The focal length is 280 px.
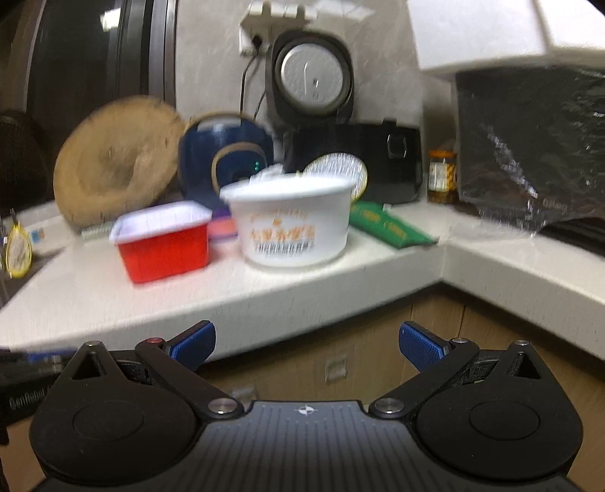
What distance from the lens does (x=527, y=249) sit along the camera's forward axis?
0.271 meters

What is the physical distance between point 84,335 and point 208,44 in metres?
0.776

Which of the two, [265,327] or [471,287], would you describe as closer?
[265,327]

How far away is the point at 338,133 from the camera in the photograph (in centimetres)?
46.5

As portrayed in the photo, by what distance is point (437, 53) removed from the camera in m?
0.339

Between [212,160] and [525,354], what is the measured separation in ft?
1.714

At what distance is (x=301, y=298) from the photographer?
0.239 m

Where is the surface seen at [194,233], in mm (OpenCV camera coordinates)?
(-109, -22, 261)

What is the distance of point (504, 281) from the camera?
236 millimetres

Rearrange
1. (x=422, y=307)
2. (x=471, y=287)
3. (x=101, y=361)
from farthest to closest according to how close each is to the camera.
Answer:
(x=422, y=307)
(x=471, y=287)
(x=101, y=361)

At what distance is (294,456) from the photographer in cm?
4.1

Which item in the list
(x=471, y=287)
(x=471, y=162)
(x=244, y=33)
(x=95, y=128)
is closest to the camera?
(x=471, y=287)

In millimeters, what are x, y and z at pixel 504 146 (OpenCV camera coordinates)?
(306, -167, 324)

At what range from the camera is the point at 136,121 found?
1.783ft

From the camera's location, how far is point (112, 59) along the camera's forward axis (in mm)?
532

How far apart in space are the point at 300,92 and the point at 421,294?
0.595 metres

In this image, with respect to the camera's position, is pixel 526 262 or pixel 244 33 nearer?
pixel 526 262

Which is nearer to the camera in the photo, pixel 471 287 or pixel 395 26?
pixel 471 287

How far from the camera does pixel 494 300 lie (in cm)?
25.2

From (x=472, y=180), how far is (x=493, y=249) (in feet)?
0.600

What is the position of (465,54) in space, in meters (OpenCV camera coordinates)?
(0.248, -0.311, 0.296)

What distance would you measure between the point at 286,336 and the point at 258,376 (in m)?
0.063

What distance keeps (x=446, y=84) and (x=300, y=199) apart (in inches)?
24.88
